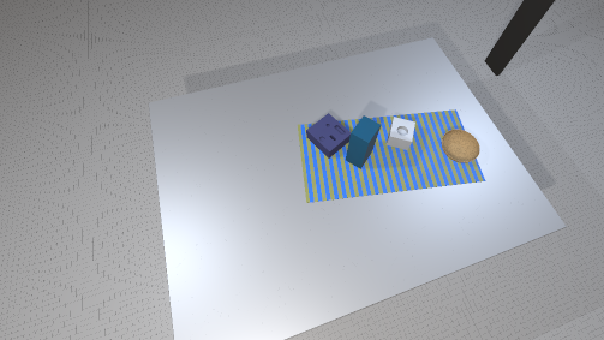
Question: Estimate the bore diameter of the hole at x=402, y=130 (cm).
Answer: 4.1

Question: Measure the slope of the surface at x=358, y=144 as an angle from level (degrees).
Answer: 89

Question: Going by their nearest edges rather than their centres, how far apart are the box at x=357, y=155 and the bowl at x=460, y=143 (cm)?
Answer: 25.2

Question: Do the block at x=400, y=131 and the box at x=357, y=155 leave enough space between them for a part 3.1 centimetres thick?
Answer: yes

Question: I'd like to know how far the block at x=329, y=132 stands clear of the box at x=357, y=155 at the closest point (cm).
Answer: 2.7

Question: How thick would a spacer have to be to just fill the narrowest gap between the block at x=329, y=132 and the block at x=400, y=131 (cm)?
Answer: 13.6

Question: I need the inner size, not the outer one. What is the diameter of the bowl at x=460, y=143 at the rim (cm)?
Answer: 13.6

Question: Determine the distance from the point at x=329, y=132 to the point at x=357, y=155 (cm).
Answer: 14.3

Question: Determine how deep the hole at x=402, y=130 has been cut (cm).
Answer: 1.9

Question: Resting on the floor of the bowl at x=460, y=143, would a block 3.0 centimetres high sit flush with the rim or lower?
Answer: yes

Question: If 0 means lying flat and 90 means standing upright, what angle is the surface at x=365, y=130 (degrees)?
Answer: 0

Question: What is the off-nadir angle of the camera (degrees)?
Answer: 25

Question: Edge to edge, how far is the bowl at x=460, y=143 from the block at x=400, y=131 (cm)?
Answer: 10.8

